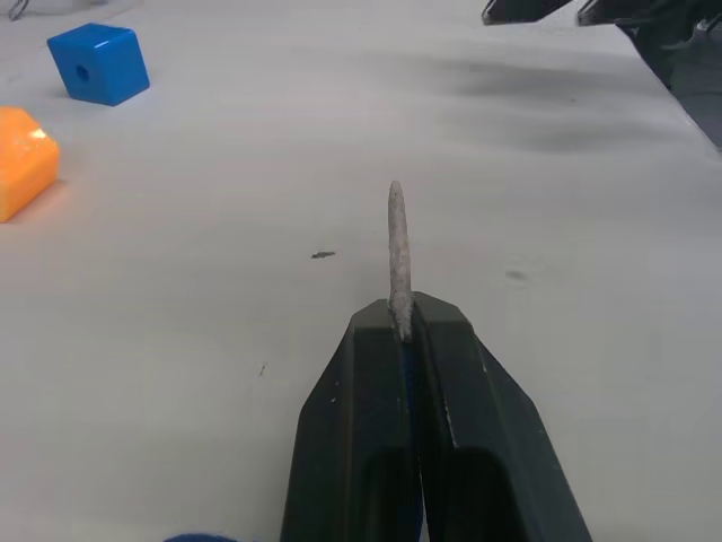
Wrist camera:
<question>Let me know the depth of the spot at pixel (270,320).
1: 12 centimetres 2: 27 centimetres</question>
<answer>1</answer>
<question>Let me know the depth of the spot at pixel (369,326).
1: 8 centimetres 2: 4 centimetres</question>
<answer>1</answer>
<question>Let me know the depth of the spot at pixel (52,41).
1: 31 centimetres 2: 45 centimetres 3: 21 centimetres 4: 14 centimetres</question>
<answer>3</answer>
<question>Let me know the depth of the spot at pixel (292,244).
1: 15 centimetres 2: 21 centimetres</question>
<answer>1</answer>
<question>Let me know the depth of the spot at pixel (178,489).
1: 9 centimetres 2: 6 centimetres 3: 14 centimetres 4: 21 centimetres</question>
<answer>1</answer>
<question>Let me know the depth of the spot at pixel (659,120).
1: 13 centimetres 2: 23 centimetres</question>
<answer>2</answer>
<question>How far is the spot at pixel (653,81) from me, looking through this camera?
1: 98 centimetres 2: 27 centimetres 3: 51 centimetres</question>
<answer>2</answer>
